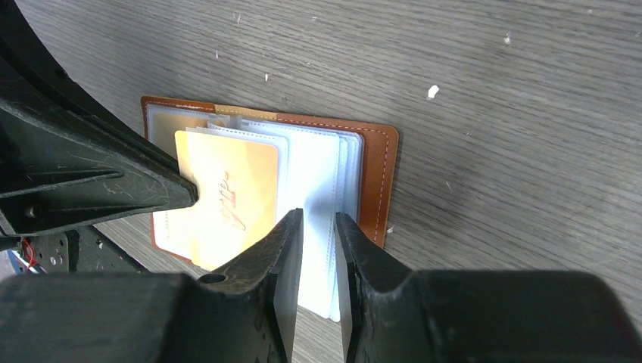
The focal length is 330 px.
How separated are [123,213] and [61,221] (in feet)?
0.090

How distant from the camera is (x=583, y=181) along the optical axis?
110mm

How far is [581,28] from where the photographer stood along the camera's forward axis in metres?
0.102

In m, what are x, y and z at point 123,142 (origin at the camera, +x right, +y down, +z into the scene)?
(-0.096, -0.019, 0.157)

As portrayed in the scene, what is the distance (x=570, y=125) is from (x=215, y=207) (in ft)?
0.519

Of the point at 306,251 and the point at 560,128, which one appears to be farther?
the point at 306,251

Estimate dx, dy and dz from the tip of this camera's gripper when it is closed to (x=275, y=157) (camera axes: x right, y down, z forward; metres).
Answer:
(-0.019, -0.029, 0.005)

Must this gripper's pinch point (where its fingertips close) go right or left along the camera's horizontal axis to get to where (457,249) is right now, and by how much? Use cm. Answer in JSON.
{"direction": "right", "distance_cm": 5.9}

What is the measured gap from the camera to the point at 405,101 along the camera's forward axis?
133 mm

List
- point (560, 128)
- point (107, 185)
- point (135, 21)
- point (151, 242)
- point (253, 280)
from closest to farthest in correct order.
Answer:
point (253, 280)
point (560, 128)
point (107, 185)
point (135, 21)
point (151, 242)

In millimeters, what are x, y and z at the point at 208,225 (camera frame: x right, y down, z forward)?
(-63, 24, 180)

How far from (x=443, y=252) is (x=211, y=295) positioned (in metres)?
0.118

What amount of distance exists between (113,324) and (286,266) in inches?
2.70

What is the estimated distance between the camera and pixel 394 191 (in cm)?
14.4

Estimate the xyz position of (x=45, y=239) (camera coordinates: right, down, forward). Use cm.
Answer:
(-26.6, 5.5, 31.1)

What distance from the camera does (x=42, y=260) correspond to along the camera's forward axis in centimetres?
32.5

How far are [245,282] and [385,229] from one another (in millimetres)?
90

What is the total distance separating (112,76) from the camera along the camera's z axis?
0.221 metres

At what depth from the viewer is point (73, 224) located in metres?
0.158

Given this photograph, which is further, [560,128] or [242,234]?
[242,234]

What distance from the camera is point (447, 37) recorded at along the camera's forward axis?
120 mm

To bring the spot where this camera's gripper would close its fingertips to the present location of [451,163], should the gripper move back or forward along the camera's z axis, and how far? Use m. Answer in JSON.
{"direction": "back", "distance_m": 0.020}

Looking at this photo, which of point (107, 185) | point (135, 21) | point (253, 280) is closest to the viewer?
point (253, 280)

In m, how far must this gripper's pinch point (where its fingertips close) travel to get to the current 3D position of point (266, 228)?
0.033

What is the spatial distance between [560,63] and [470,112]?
0.100 ft

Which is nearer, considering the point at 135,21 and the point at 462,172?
the point at 462,172

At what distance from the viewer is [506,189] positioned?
4.82 inches
